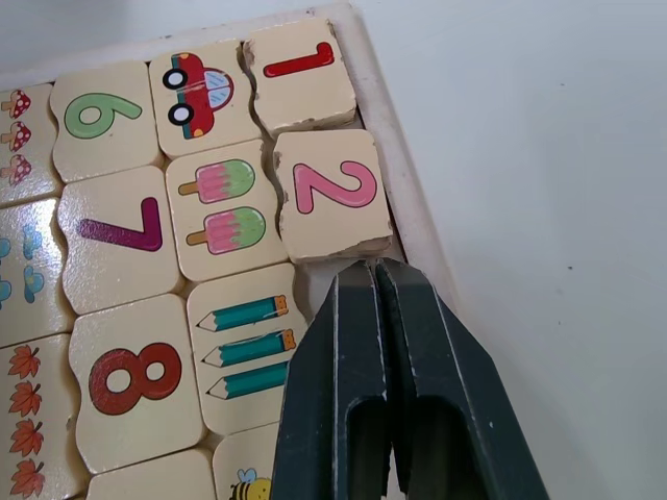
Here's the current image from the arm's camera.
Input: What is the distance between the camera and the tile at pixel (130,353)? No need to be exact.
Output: roughly 10 centimetres
